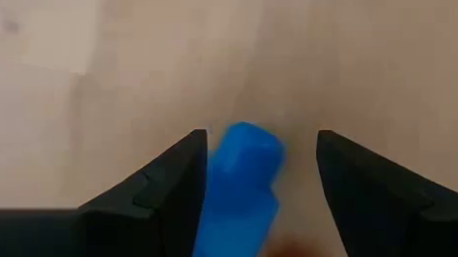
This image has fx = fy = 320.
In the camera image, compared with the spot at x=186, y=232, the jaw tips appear higher.
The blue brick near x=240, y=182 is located 2.6 cm from the end effector's fingertips.
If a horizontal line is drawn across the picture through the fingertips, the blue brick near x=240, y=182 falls below it.
